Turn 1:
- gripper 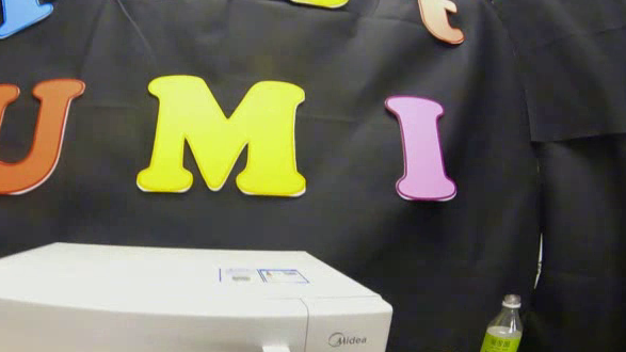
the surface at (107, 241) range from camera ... 55.4 cm
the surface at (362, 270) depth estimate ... 72.5 cm
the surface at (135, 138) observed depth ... 61.3 cm
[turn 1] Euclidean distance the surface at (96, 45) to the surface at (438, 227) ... 95.2 cm
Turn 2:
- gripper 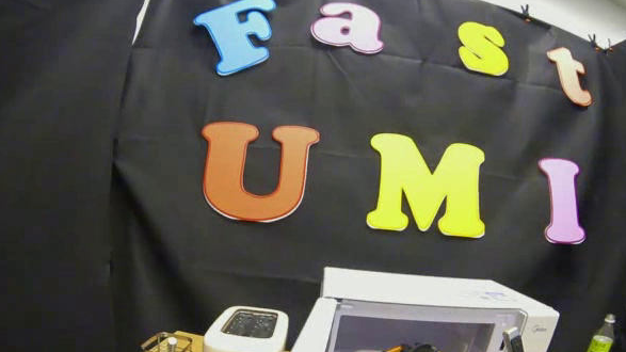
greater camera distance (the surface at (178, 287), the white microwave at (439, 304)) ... the surface at (178, 287)
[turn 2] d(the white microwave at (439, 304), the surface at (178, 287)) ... 69.3 cm
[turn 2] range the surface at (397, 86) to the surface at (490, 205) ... 46.2 cm
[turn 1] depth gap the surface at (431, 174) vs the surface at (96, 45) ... 20.1 cm
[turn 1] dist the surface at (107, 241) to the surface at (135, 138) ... 24.1 cm
